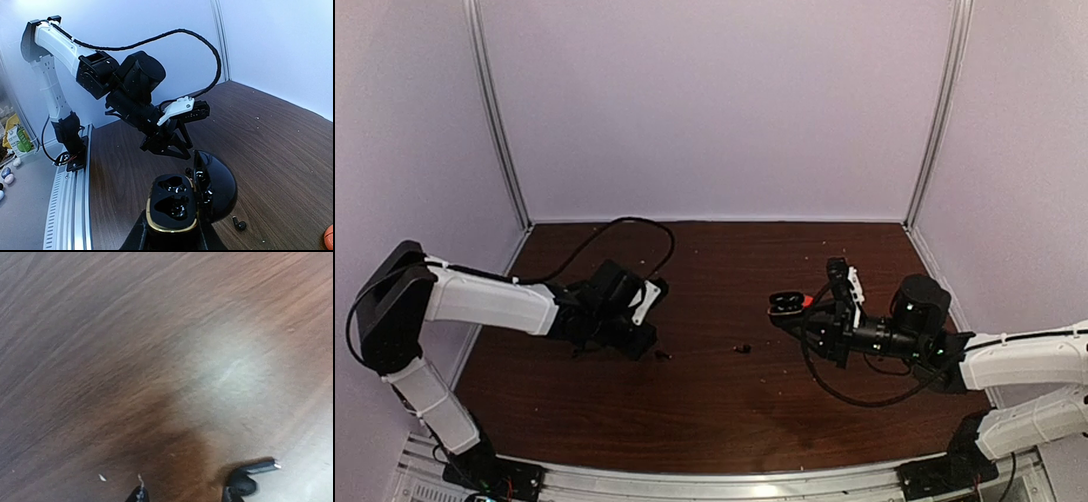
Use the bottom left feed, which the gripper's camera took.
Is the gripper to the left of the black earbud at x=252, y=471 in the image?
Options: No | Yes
Yes

